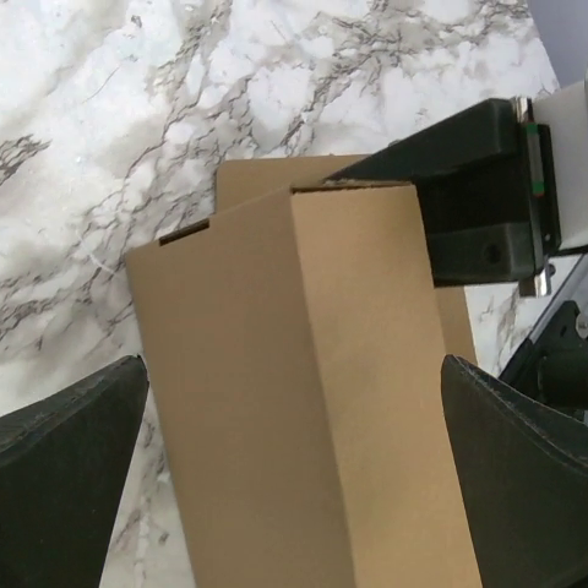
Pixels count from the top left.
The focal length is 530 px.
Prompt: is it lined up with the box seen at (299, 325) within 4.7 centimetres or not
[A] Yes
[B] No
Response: A

